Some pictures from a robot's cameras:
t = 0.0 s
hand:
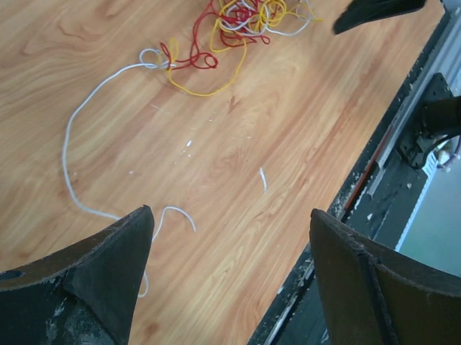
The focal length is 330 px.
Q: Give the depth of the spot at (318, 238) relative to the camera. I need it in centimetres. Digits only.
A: 13.4
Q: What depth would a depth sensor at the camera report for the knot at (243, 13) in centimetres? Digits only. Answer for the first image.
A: 39.3
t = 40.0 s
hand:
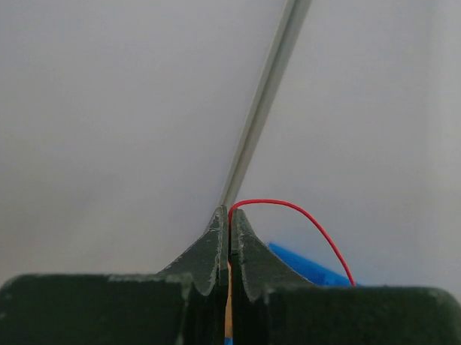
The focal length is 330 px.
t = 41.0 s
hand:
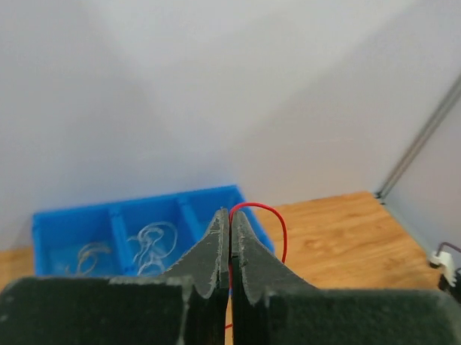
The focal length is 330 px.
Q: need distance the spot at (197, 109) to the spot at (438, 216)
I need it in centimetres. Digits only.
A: 85.2
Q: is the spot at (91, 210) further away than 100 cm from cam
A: No.
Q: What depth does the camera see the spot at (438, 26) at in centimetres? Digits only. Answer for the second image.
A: 41.3
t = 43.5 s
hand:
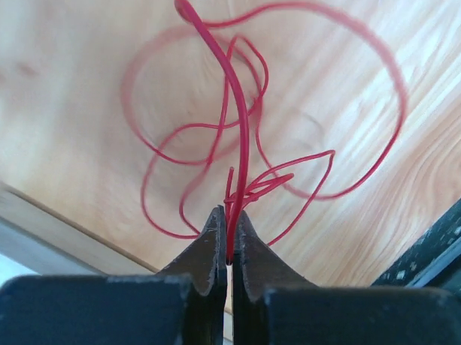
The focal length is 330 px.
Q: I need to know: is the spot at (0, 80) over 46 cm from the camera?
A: No.
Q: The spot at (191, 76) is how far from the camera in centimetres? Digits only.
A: 18.1
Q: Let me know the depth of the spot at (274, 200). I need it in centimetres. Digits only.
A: 20.7
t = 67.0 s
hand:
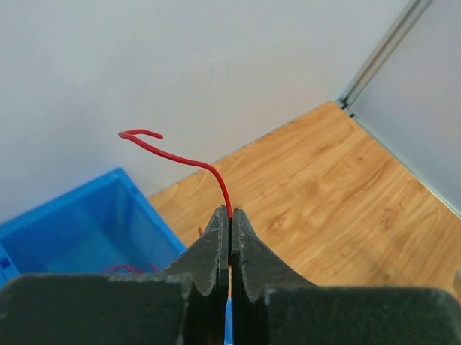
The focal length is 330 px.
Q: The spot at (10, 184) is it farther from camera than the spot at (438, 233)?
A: No.
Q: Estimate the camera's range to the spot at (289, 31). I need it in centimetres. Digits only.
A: 41.5
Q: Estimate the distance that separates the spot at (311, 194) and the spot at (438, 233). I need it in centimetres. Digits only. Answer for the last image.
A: 27.4
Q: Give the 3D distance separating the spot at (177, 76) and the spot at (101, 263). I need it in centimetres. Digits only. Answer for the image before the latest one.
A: 12.8
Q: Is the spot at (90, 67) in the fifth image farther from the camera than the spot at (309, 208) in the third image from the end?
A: No.
